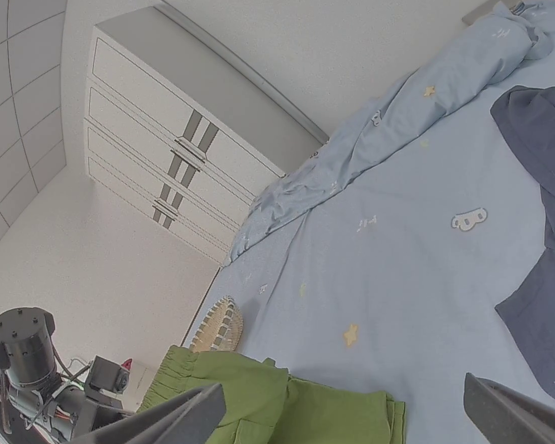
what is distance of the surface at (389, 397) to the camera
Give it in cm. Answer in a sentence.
In camera coordinates, the surface at (389, 397) has a depth of 22.1 cm.
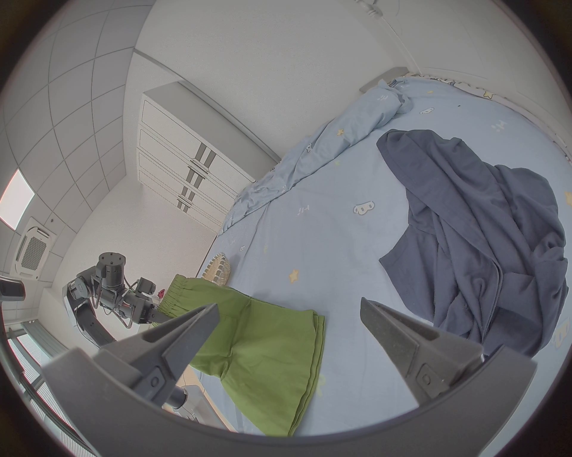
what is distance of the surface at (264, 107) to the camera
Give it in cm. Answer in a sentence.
In camera coordinates, the surface at (264, 107) has a depth of 132.2 cm.
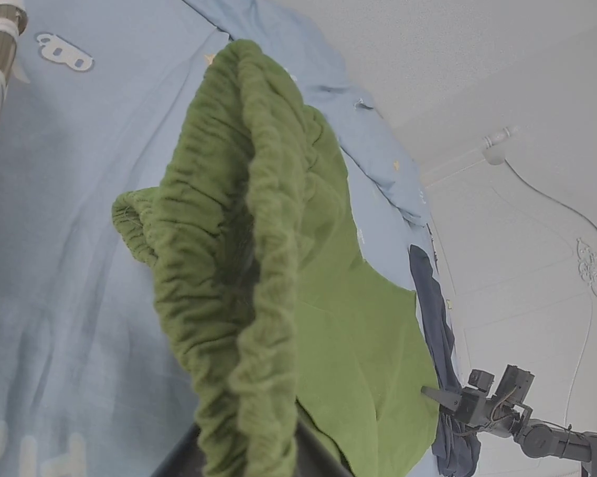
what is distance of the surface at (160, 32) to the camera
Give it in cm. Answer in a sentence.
In camera coordinates, the surface at (160, 32) has a depth of 23.2 cm.
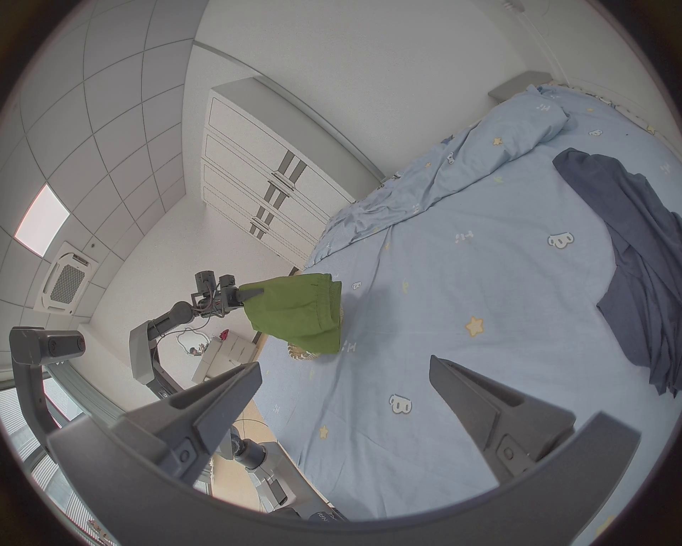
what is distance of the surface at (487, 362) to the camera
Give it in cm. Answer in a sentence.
In camera coordinates, the surface at (487, 362) has a depth of 22.6 cm.
